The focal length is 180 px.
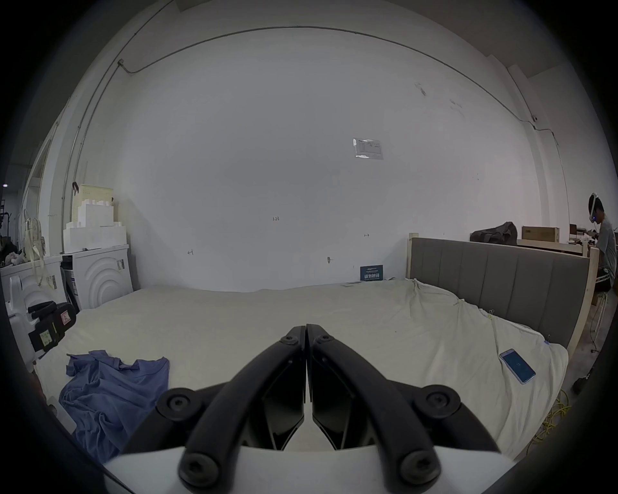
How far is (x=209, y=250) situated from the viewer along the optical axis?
1.136 metres

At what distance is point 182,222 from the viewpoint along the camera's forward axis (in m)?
1.102

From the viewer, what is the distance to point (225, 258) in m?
1.148

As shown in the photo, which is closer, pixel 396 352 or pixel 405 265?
pixel 396 352

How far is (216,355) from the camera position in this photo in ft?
1.489

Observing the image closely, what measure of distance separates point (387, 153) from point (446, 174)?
0.619 m

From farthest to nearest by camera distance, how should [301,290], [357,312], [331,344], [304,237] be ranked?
1. [304,237]
2. [301,290]
3. [357,312]
4. [331,344]

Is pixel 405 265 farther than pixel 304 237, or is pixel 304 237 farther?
pixel 405 265

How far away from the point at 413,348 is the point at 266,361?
0.580 metres

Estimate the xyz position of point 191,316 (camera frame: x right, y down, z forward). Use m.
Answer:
(-0.541, 0.317, 0.694)

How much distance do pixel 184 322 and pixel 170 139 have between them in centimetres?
138.5

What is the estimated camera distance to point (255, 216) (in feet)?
3.748

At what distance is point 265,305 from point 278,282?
32.2 centimetres

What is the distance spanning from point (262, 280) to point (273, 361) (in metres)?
1.162

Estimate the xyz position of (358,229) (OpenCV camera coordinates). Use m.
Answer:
(0.331, -0.122, 1.203)

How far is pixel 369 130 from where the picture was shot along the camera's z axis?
114.2 cm

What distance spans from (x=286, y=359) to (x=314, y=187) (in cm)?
117.3

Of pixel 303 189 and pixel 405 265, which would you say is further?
pixel 405 265

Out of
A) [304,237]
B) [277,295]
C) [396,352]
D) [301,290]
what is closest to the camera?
[396,352]

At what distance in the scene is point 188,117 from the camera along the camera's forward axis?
1012 millimetres

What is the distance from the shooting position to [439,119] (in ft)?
3.829

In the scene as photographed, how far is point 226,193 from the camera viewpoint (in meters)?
1.112

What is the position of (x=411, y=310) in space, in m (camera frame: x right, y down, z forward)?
(0.438, 0.272, 0.678)
